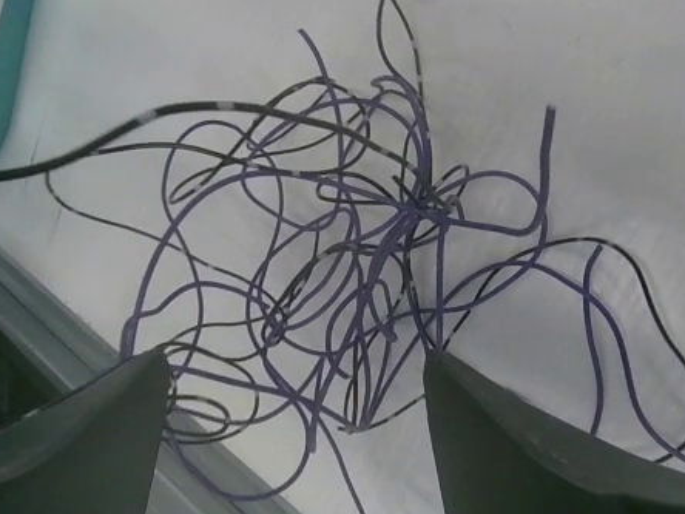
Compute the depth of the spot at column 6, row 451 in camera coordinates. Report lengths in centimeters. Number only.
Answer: 8.0
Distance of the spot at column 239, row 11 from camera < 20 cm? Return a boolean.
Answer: false
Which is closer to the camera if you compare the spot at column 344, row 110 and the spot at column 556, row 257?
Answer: spot at column 556, row 257
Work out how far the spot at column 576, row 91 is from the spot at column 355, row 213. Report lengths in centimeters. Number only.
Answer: 9.1
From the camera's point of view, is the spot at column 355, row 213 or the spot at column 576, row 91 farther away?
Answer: spot at column 355, row 213
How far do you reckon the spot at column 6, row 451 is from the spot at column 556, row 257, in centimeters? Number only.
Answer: 18.2
